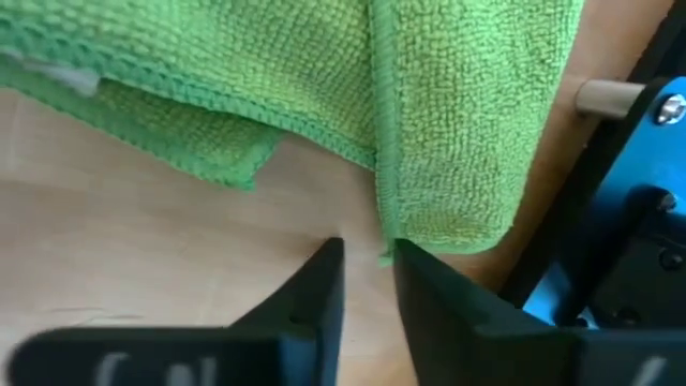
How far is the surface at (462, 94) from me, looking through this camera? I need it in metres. About 0.082 m.
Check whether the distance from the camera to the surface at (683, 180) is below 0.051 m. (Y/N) N
